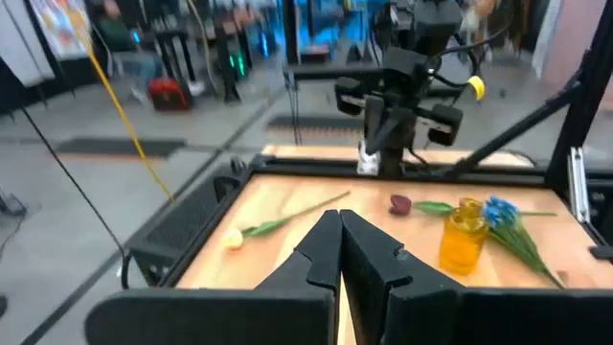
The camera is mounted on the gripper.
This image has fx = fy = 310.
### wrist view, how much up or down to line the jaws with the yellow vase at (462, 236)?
down by 7.9 in

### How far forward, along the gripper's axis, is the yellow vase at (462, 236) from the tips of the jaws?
approx. 12.9 in

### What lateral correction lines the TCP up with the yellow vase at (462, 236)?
right by 9.0 in

